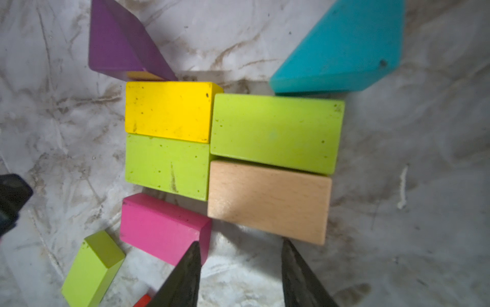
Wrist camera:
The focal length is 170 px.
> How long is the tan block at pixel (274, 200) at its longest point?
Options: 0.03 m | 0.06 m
0.06 m
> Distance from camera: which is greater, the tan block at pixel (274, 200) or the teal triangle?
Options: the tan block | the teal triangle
the tan block
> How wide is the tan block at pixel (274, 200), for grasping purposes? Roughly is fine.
0.03 m
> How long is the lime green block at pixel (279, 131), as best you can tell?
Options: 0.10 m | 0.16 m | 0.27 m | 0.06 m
0.06 m
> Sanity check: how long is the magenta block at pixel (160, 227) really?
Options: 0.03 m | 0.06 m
0.06 m
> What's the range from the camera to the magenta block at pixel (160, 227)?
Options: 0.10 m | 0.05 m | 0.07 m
0.10 m
